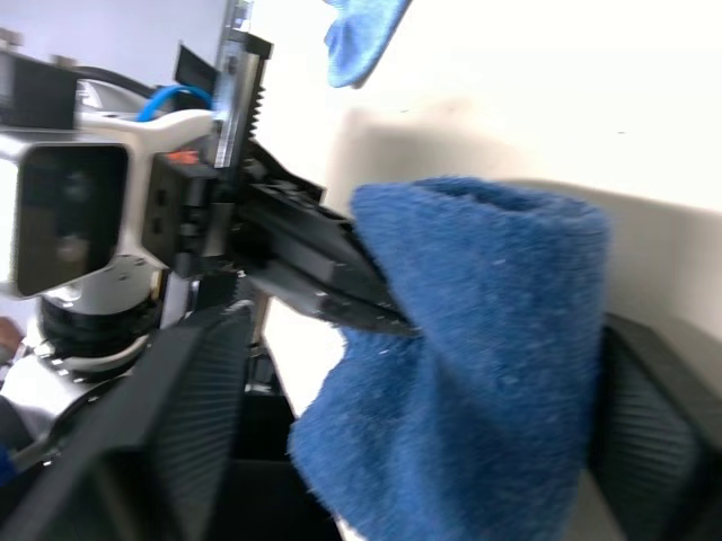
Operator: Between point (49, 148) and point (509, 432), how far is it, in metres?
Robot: 0.129 metres.
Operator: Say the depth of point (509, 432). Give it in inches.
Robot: 3.0 inches.
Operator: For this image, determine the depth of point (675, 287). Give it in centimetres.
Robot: 7.4 centimetres.
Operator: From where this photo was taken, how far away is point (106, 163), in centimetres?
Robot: 13.2 centimetres.
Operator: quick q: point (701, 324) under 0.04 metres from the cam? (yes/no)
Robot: No.
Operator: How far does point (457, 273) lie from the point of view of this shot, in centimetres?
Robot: 7.8 centimetres.
